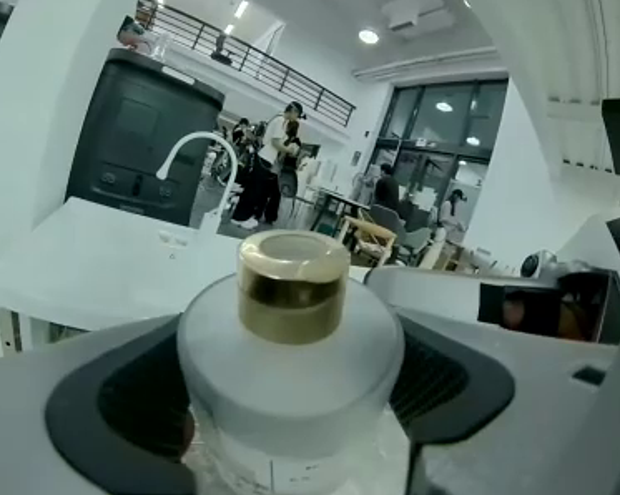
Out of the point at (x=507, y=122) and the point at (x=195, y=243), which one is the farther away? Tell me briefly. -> That's the point at (x=507, y=122).
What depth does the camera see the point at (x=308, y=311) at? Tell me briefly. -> The point at (x=308, y=311) sits about 7.9 cm away.
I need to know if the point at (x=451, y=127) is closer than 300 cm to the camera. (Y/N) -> N
